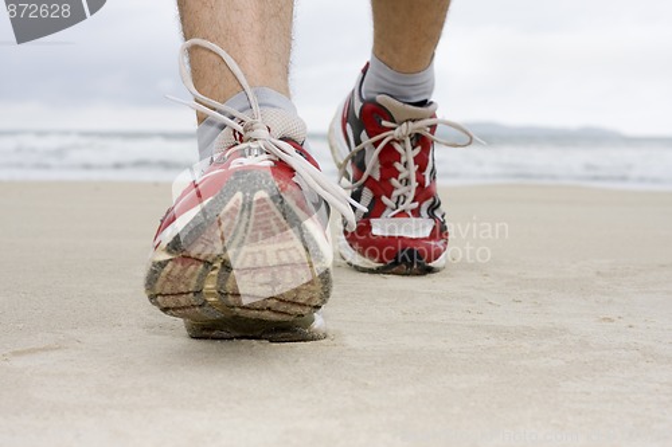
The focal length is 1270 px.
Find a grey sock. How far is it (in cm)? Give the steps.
Location: (242, 106)
Opposite edges: (198, 140), (280, 93)
Span in the image = sqrt((280 - 198)^2 + (140 - 93)^2) = 95 px
Actual span: about 6.9 cm
Distance from the camera = focal length * actual span / span in the image = 1270 * 6.9 / 95 = 92.2 cm
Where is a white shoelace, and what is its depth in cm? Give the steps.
Location: (260, 134)
Opposite edges: (179, 59), (355, 224)
Span in the image = sqrt((355 - 179)^2 + (224 - 59)^2) = 241 px
Actual span: about 16.5 cm
Distance from the camera = focal length * actual span / span in the image = 1270 * 16.5 / 241 = 87.0 cm
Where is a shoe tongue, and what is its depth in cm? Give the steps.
Location: (274, 125)
Opposite edges: (215, 141), (303, 121)
Span in the image = sqrt((303 - 215)^2 + (141 - 121)^2) = 90 px
Actual span: about 6.4 cm
Distance from the camera = focal length * actual span / span in the image = 1270 * 6.4 / 90 = 90.3 cm
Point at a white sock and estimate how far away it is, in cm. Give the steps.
Location: (398, 82)
Opposite edges: (364, 78), (433, 86)
Span in the image = sqrt((433 - 364)^2 + (86 - 78)^2) = 69 px
Actual span: about 6.7 cm
Distance from the camera = focal length * actual span / span in the image = 1270 * 6.7 / 69 = 123.3 cm
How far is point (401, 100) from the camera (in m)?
1.24
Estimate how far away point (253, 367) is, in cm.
81.2
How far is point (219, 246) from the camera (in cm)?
77.5
